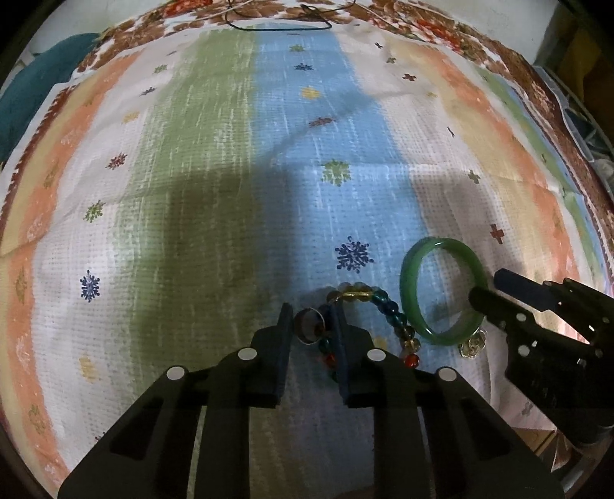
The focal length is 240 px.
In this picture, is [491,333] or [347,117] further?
[347,117]

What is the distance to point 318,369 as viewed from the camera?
4.59 inches

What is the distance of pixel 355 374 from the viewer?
0.223ft

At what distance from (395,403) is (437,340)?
0.10 meters

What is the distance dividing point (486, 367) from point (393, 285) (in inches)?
4.00

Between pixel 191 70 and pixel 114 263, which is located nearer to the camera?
pixel 114 263

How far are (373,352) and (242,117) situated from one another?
196 millimetres

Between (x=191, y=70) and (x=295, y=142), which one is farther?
(x=191, y=70)

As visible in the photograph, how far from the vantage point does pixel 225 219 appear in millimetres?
138

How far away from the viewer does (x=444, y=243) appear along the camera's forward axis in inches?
5.79

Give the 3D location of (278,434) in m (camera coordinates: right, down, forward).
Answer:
(-0.017, 0.097, 0.099)

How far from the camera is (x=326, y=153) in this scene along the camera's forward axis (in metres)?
0.16

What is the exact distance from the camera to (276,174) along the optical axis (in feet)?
0.50

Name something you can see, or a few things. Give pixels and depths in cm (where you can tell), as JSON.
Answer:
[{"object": "beaded bracelet", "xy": [388, 319]}, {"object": "striped cloth", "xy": [215, 161], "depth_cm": 15.3}, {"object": "small metal ring", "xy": [309, 325]}]

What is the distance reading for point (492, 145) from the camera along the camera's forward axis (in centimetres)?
20.8

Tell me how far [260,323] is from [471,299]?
138mm

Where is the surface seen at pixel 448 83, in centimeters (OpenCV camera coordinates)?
(22.3, -27.6, 26.0)

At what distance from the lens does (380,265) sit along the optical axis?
0.458 ft
